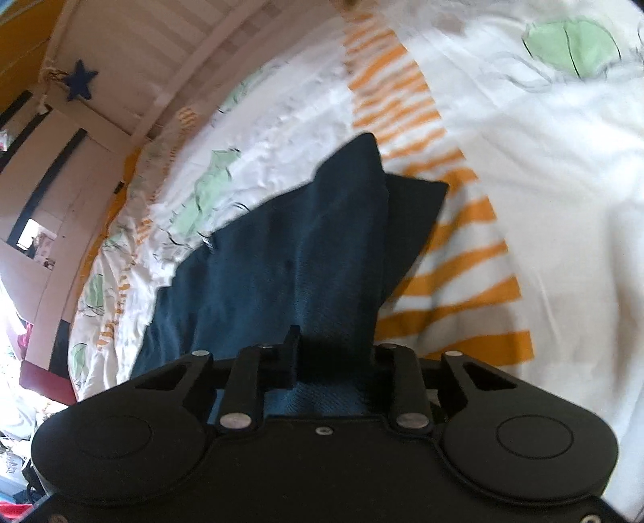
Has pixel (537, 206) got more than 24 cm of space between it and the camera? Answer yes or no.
no

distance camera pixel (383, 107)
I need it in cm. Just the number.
27.6

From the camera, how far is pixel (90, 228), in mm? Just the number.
1012

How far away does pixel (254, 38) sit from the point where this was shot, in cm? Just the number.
87.5

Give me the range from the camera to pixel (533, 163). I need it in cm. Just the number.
14.0

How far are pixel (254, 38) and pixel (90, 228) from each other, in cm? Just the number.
104.7

